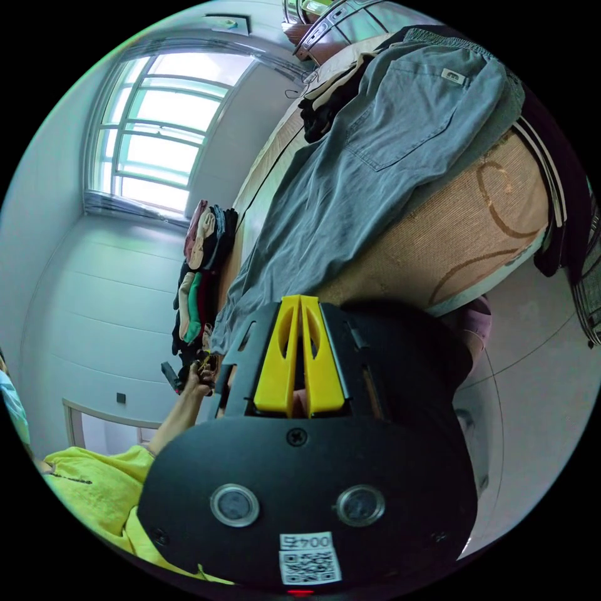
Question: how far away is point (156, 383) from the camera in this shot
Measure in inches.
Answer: about 56.5 in

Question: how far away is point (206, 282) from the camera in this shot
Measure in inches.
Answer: about 43.7 in

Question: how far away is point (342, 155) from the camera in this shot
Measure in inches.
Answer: about 9.6 in

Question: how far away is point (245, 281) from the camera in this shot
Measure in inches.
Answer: about 19.4 in

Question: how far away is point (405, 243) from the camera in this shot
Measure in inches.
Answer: about 6.5 in

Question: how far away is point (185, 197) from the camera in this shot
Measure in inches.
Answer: about 78.2 in

